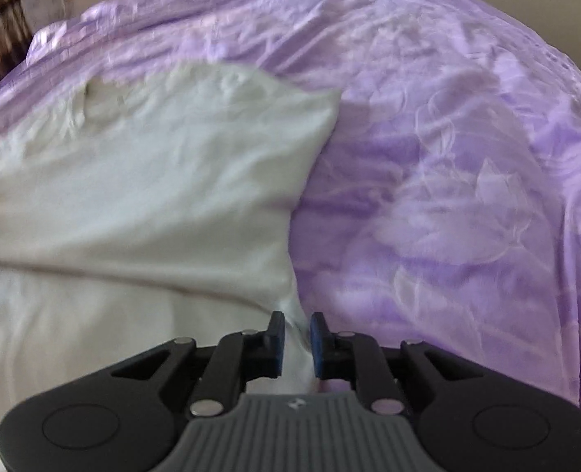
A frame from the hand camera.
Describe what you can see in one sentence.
A pale grey garment lies on a wrinkled purple bedspread with a floral pattern, with my black gripper fingers at the bottom of the view.
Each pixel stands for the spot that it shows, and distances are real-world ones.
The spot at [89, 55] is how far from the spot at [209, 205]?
0.485 metres.
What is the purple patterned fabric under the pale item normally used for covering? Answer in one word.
Bed
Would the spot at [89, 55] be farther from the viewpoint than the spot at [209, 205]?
Yes.
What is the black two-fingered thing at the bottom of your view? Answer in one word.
Gripper
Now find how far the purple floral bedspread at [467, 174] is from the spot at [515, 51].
0.366 metres.
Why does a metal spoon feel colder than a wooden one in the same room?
Metal conducts heat away from your hand faster than wood does.
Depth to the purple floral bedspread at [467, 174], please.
0.215 metres.
